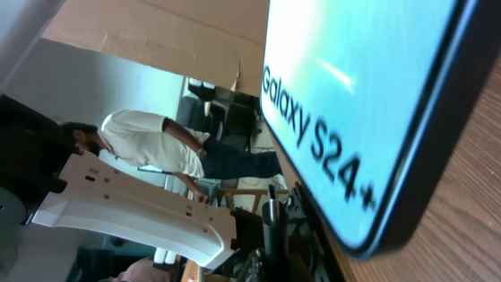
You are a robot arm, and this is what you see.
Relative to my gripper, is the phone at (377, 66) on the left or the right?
Right
